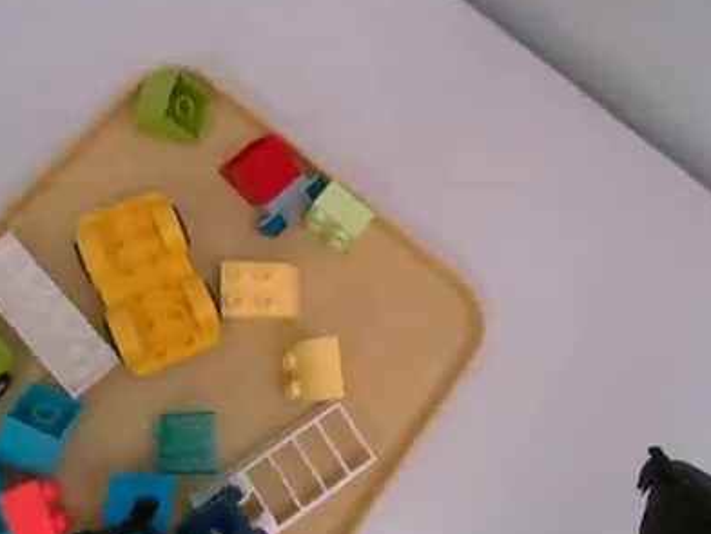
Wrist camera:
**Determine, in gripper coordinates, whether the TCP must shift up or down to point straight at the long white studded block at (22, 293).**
Down

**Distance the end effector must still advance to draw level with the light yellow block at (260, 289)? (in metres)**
0.28 metres

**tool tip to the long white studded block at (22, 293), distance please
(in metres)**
0.33 metres

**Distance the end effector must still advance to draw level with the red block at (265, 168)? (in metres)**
0.33 metres

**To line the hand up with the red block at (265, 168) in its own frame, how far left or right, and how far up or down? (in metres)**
Left by 0.02 metres, then down by 0.07 metres

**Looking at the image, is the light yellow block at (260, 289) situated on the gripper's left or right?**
Left

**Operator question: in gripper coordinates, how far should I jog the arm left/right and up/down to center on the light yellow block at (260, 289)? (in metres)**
Left by 0.02 metres, then down by 0.13 metres

